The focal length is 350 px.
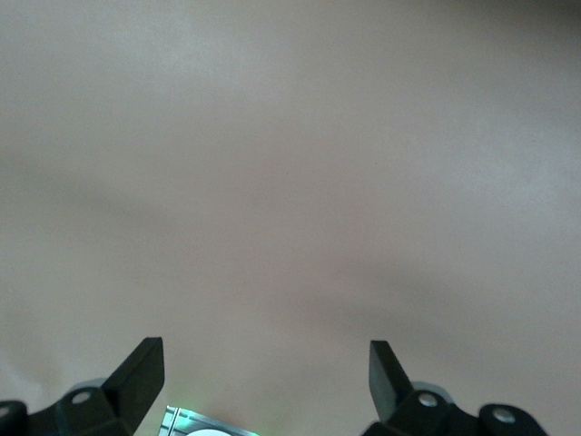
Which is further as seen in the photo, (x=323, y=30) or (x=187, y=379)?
(x=187, y=379)

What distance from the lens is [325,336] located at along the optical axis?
2.040ft

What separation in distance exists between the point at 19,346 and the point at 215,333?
37.5cm

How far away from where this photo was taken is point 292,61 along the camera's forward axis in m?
0.526

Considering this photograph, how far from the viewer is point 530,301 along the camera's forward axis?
0.592m

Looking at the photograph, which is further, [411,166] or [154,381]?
[411,166]

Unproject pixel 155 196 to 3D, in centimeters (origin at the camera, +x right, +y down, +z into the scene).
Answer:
(-22.7, -3.8, 58.0)

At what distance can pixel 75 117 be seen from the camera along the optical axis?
556 millimetres

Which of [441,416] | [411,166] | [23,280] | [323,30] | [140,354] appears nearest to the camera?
[441,416]

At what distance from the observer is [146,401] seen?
0.133 m

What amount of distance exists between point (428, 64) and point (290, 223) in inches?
12.68

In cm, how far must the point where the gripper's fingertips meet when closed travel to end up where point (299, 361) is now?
51.2

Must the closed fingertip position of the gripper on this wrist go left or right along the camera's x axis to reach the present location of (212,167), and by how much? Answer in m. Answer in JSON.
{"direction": "left", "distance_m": 0.118}

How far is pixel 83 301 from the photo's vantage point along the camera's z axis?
2.056 ft

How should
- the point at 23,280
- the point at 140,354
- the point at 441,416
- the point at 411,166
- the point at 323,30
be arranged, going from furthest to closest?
the point at 23,280, the point at 411,166, the point at 323,30, the point at 140,354, the point at 441,416

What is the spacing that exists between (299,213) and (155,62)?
0.321 m

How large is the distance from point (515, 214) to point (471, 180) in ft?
0.307

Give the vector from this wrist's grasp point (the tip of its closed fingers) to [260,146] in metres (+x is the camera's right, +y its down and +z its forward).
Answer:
(-0.039, -0.175, 0.392)

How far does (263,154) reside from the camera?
55.8 cm

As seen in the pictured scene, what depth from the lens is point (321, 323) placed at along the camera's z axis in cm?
61.7

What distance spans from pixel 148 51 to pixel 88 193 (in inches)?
9.88

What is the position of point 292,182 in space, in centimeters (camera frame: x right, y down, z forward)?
(0.0, -6.0, 56.5)

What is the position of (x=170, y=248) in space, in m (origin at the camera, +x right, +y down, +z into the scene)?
(-0.209, 0.049, 0.598)

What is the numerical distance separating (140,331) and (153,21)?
517 millimetres

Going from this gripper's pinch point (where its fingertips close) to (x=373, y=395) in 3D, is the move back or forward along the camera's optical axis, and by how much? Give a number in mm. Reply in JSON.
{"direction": "back", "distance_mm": 24}

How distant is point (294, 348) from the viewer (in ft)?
2.065

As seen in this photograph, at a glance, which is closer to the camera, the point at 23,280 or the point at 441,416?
the point at 441,416
